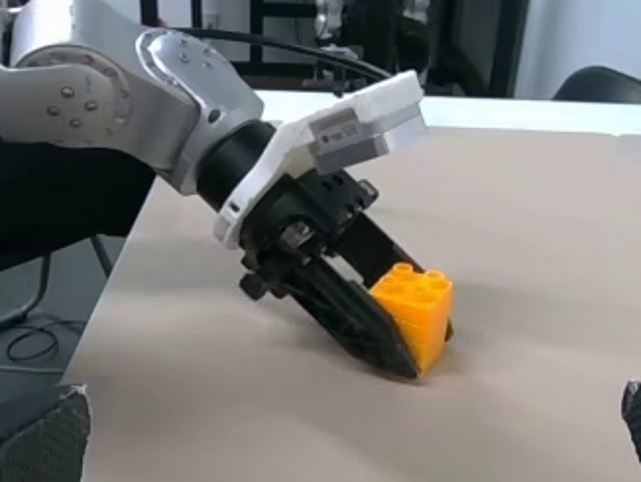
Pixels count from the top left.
Now determine: the point at (73,463) or the point at (402,420), which is farther from the camera?
Answer: The point at (402,420)
Does the point at (600,296) appear closer to the camera than the point at (400,386) in this picture?
Answer: No
Guess how far the point at (233,333) is from the lens. [centimeters]
Answer: 37.1 centimetres
